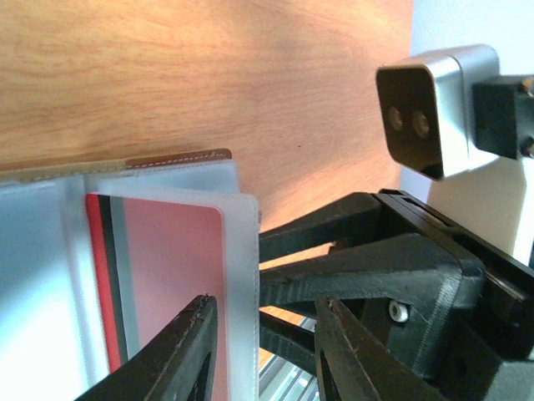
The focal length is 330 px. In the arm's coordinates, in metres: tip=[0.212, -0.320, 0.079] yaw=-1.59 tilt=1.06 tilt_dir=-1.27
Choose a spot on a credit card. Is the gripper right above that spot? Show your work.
Credit card: at (172, 276)
Going straight down, the gripper lands at: (119, 265)
Gap right in the picture ≈ -0.011 m (measured in the arm's xy plane; from this camera angle, the point appears right of the landing spot)
Gap up in the picture ≈ 0.010 m (measured in the arm's xy plane; from this camera angle, the point appears below the landing spot)
Picture right, in the arm's axes = (cos(yaw), sin(yaw)) = (cos(-1.59), sin(-1.59)) = (-0.019, -1.000)
Picture up, in the arm's axes = (-sin(yaw), cos(yaw)) = (1.000, -0.019)
Move = gap right × picture right + gap up × picture up = -0.011 × (-0.019, -1.000) + 0.010 × (1.000, -0.019) = (0.010, 0.011) m
Goal = tip + move = (0.212, -0.320) + (0.010, 0.011) = (0.222, -0.309) m
Length of the move = √(0.010² + 0.011²) = 0.015 m
Lined up (within 0.02 m)? 0.015 < 0.02, so yes
